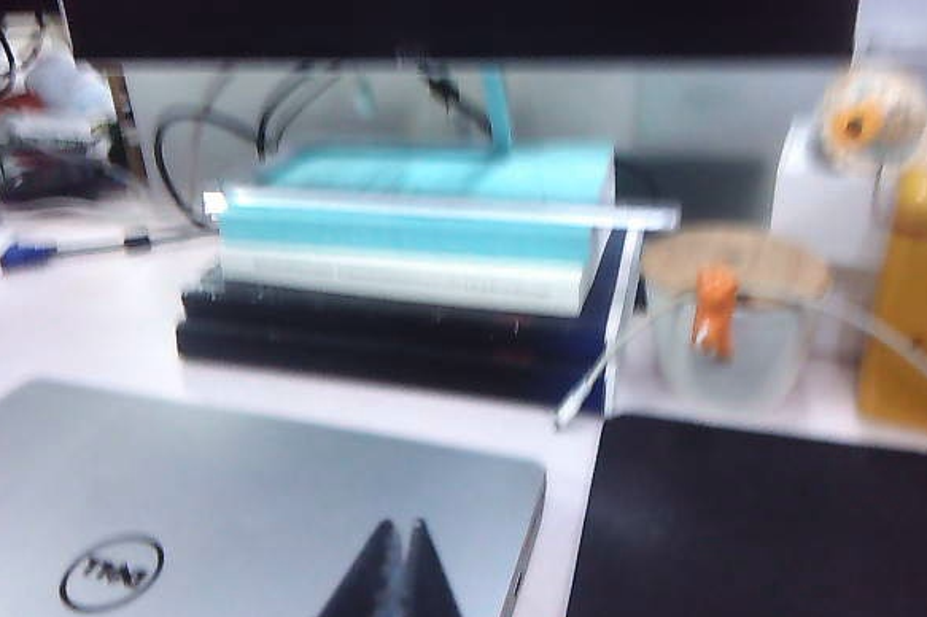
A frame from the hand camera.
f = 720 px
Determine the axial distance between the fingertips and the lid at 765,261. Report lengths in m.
0.296 metres.
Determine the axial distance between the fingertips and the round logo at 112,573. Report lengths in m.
0.124 metres.
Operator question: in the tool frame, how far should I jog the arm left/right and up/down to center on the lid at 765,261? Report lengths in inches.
Right 6.7 inches and down 5.6 inches.
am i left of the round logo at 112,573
No.
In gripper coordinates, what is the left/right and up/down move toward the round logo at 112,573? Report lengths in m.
Left 0.147 metres and down 0.192 metres.
